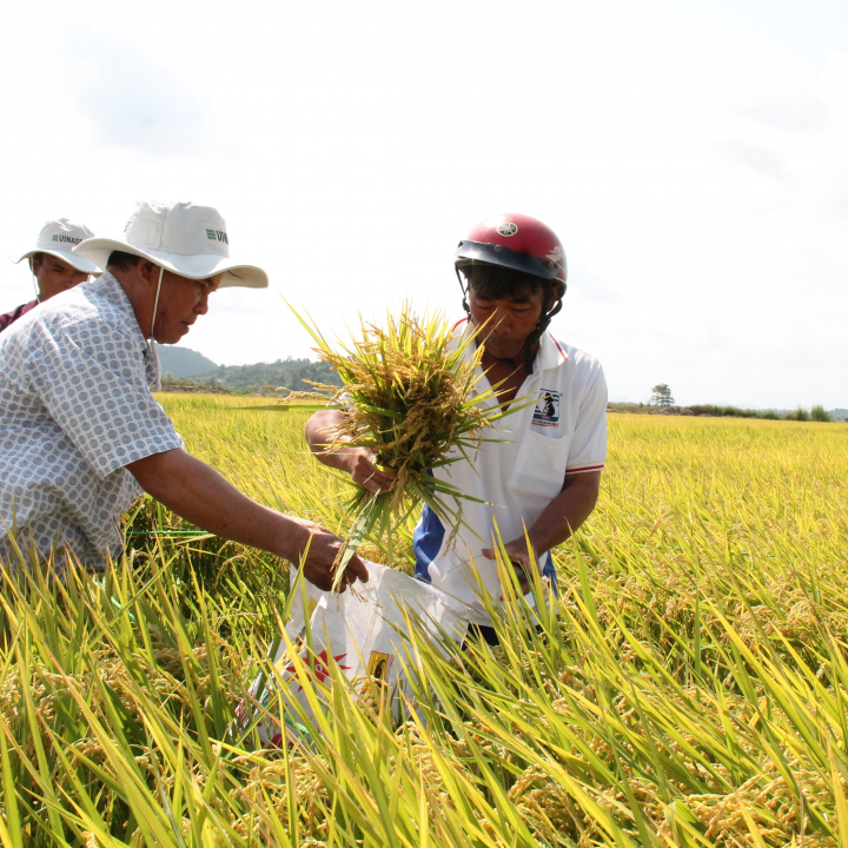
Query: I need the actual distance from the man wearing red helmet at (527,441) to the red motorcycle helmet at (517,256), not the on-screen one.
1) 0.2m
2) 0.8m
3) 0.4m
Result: 3
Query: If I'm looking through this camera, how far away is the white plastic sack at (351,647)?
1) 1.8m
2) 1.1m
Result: 1
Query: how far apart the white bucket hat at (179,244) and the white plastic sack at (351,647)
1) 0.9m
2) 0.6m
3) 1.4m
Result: 1
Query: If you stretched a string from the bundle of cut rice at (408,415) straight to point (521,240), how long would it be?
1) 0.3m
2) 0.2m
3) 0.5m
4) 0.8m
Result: 3
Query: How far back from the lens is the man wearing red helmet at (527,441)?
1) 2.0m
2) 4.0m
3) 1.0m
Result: 1
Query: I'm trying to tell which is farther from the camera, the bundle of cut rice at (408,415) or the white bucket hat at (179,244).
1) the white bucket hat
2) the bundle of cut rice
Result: 1
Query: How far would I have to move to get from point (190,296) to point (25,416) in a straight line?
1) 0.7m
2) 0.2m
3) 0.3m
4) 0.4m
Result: 4
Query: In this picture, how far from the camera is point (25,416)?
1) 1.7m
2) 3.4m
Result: 1
